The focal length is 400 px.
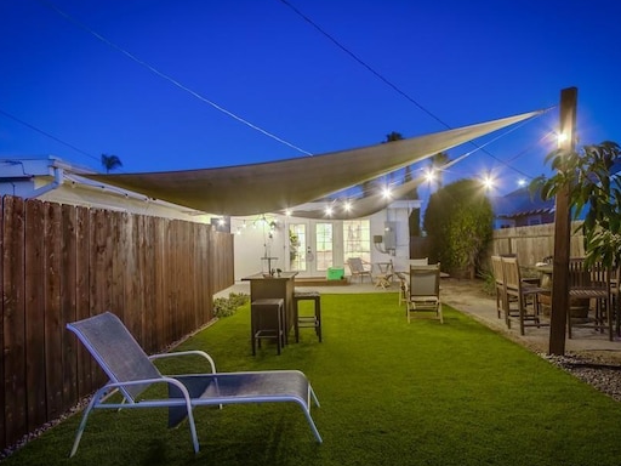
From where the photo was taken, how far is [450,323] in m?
6.28

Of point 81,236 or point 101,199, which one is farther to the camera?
point 101,199

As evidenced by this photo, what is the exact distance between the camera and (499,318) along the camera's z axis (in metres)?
6.48

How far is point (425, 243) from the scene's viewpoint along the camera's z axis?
620 inches

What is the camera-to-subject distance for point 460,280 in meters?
13.1

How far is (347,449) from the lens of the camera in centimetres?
247

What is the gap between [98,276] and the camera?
12.5ft

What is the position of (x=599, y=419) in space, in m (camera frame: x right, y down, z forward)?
(2.07, 1.34, 2.78)

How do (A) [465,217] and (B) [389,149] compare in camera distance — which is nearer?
(B) [389,149]

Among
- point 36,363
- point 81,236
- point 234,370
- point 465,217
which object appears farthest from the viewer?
point 465,217

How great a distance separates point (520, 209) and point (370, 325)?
18.0 m

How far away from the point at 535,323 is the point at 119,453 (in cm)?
578

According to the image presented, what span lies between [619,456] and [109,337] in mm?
3376

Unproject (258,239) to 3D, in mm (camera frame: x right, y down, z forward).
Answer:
(-1706, 223, 13300)

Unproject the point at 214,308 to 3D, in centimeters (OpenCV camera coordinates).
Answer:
(-184, 145, 766)

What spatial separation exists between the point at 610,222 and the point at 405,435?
2158mm

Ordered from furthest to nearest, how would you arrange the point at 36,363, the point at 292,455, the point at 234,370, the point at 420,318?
the point at 420,318 → the point at 234,370 → the point at 36,363 → the point at 292,455

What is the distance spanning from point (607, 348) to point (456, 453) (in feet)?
11.3

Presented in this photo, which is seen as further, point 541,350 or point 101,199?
point 101,199

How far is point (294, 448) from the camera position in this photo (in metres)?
2.53

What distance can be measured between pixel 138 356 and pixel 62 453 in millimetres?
736

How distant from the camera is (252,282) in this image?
18.5 feet

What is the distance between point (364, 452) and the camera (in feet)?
8.01
